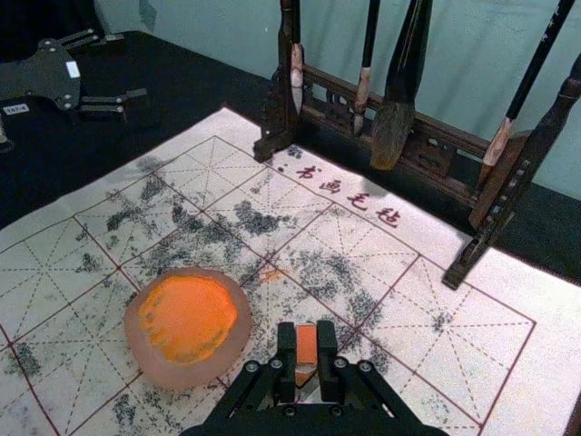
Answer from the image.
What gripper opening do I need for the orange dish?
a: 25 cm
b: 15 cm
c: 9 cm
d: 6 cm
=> c
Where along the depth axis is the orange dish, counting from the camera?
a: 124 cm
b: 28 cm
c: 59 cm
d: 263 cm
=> b
